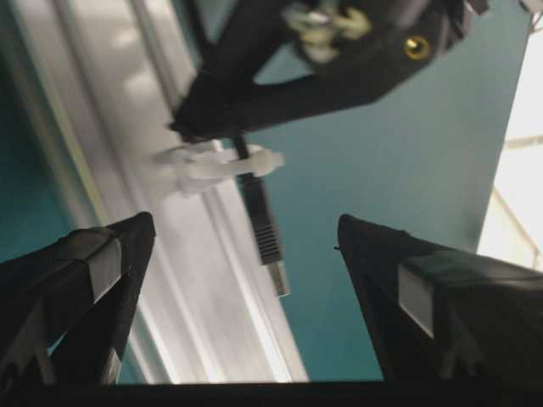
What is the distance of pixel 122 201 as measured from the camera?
186mm

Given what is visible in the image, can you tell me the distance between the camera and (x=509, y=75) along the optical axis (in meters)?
0.483

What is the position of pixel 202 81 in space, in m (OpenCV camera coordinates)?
(-0.018, -0.036, 0.163)

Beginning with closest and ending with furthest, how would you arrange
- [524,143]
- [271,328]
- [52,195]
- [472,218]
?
[52,195] < [271,328] < [472,218] < [524,143]

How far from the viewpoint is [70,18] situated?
18.2 centimetres

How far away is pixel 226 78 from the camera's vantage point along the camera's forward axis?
15.8 centimetres

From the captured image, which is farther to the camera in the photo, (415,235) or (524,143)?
(524,143)

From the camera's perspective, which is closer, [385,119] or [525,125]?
[385,119]

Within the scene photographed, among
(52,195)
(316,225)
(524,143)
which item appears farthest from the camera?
(524,143)

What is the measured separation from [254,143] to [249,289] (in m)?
0.080

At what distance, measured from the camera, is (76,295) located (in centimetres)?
10.3

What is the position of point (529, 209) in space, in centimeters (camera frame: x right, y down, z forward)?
(24.0, 0.9, 48.2)

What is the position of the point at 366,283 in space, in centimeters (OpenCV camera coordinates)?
(2.9, 2.3, 14.7)

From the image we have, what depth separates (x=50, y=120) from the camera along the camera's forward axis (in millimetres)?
179

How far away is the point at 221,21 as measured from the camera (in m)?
0.259

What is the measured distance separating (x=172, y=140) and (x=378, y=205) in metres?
0.168

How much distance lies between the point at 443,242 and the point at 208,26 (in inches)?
8.88

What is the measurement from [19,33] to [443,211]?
299 mm

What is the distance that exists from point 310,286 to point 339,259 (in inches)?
1.12

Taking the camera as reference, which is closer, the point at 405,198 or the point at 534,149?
the point at 405,198

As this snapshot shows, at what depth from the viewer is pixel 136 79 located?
19.5cm

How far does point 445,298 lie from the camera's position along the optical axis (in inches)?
3.57

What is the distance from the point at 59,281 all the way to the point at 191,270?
105mm
